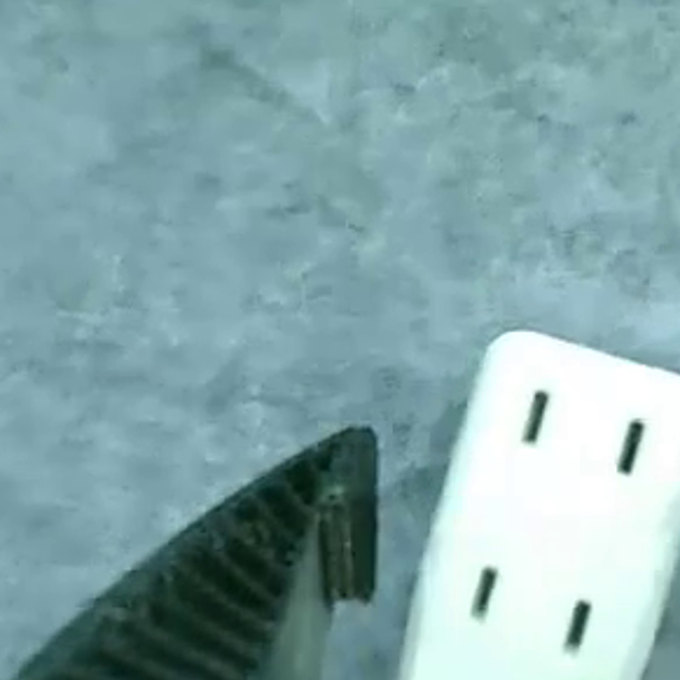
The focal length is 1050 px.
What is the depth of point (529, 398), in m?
0.129
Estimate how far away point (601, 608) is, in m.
0.124
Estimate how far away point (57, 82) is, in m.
0.172
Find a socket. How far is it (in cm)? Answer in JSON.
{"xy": [561, 529], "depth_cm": 12.6}
